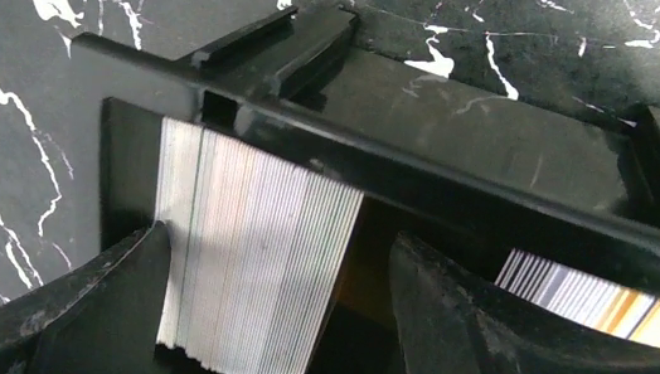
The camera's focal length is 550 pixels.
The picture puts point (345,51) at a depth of 0.15 m.
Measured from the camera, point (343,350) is 0.19 m away.
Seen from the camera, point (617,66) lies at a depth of 0.15 m.
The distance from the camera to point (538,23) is 0.15 m.
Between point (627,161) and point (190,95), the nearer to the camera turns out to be point (190,95).
